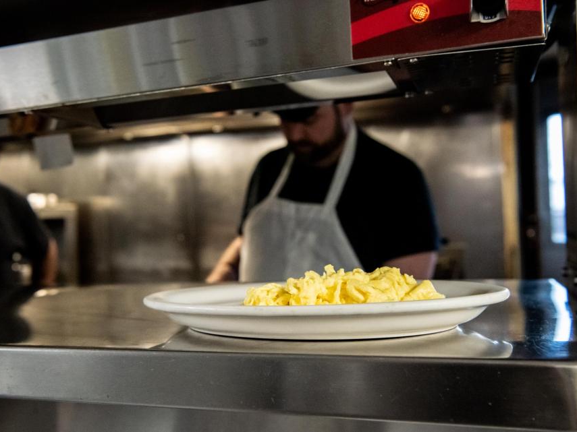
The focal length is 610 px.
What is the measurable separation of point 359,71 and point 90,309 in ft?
2.02

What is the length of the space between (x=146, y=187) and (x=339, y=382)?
357cm

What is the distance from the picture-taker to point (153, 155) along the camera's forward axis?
4.00 meters

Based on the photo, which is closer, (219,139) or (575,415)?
(575,415)

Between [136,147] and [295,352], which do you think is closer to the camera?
[295,352]

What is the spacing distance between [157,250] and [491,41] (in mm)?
3452

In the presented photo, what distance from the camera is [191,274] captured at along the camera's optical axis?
3877mm

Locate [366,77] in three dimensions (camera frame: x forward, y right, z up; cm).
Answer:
(113, 14, 26)

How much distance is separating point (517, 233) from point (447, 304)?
3.12 meters

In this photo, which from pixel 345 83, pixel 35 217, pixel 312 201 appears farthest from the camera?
pixel 35 217

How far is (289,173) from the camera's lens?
215cm

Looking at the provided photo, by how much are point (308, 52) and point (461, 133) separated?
2929 millimetres

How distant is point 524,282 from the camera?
124cm

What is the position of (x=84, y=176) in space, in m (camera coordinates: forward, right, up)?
(4.10, -1.37, 0.26)

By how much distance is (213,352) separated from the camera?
0.64 metres

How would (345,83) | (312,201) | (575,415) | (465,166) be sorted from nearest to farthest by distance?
(575,415), (345,83), (312,201), (465,166)

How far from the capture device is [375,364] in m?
0.59

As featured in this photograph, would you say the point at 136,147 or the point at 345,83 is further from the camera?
the point at 136,147

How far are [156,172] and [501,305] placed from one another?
3302 millimetres

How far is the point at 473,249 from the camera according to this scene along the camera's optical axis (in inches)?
140

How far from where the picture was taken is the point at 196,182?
3.92 meters

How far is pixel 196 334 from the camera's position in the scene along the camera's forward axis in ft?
2.48

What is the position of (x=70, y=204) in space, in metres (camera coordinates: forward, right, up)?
(3.95, -1.42, 0.07)
